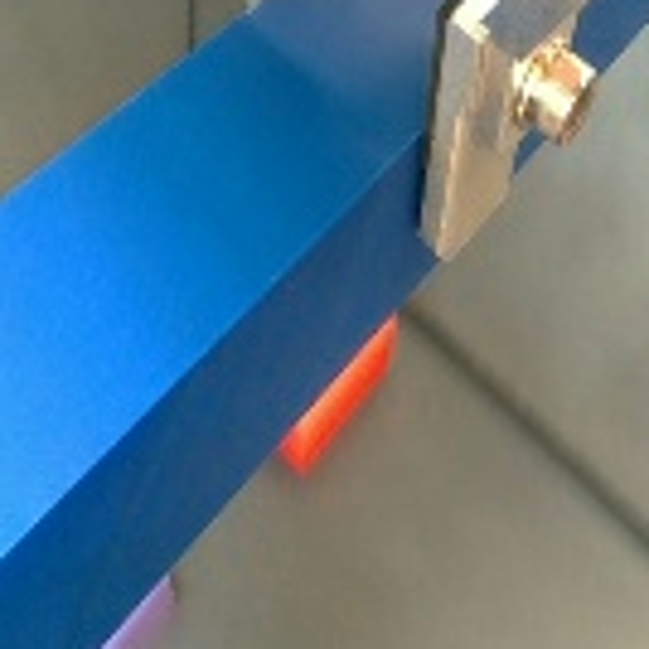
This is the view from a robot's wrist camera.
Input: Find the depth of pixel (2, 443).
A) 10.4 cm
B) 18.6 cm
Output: A) 10.4 cm
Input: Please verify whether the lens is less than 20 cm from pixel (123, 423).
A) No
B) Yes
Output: B) Yes
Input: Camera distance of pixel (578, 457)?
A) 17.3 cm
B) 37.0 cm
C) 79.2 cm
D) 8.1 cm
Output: B) 37.0 cm
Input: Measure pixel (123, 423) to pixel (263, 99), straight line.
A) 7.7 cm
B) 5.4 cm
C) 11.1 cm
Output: B) 5.4 cm
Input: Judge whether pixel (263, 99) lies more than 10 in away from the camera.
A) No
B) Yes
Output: A) No
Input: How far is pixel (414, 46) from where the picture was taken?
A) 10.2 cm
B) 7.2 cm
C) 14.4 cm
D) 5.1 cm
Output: C) 14.4 cm
